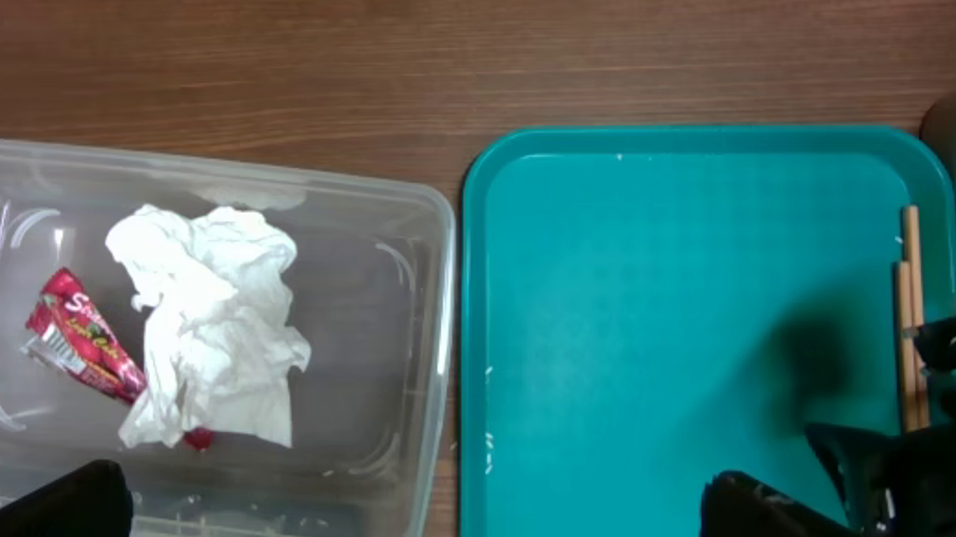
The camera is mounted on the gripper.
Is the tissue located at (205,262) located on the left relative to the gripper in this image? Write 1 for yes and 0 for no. 1
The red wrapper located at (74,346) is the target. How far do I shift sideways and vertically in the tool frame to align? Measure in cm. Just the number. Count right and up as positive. -20.4, -11.7
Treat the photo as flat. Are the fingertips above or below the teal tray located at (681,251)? below
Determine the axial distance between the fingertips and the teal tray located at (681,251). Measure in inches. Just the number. 11.2
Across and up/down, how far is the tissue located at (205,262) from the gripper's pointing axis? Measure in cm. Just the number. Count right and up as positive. -12.5, -7.2
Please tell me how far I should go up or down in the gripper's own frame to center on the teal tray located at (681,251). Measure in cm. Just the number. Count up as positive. -8.0
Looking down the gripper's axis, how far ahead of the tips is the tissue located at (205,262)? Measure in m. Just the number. 0.248
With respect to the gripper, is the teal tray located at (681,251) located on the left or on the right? right
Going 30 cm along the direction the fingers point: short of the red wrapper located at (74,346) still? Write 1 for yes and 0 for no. 0
